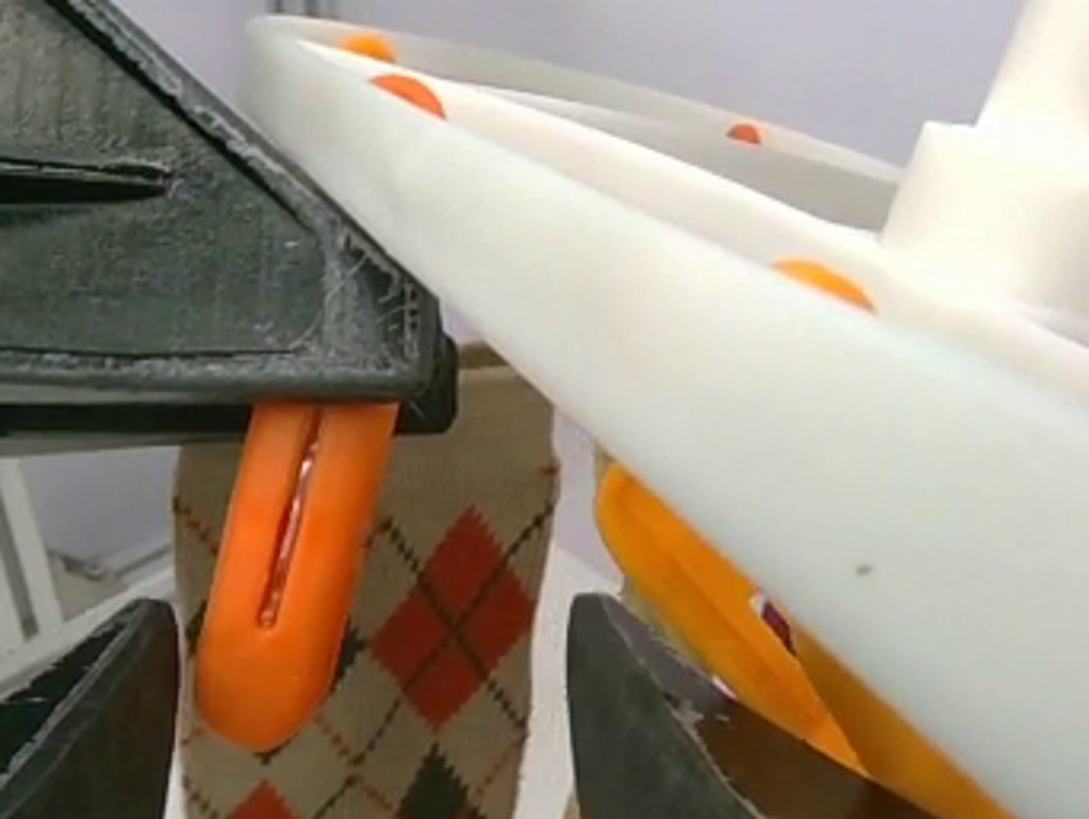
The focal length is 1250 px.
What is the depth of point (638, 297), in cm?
9.6
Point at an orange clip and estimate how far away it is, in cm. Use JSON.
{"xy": [310, 479], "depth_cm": 13.8}
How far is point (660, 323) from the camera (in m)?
0.093
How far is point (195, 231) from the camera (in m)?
0.136
